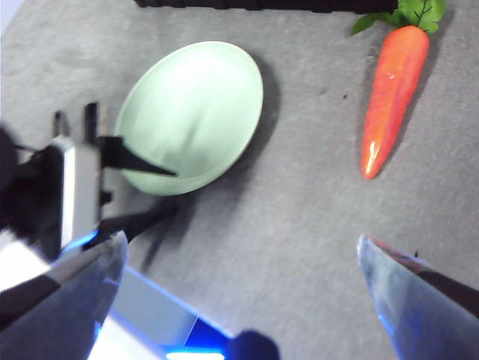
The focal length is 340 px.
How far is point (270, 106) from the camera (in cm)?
37.8
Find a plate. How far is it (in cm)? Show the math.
Location: (195, 104)
Edges: (127, 180), (251, 56)
Apparent size = √((251 - 127)² + (180 - 56)²) = 175 px
Physical size ≈ 20.4 cm
Depth = focal length · physical size / apparent size = 340 · 20.4 / 175 = 39.6 cm
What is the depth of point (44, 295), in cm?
8.4
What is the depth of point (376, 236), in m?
0.286
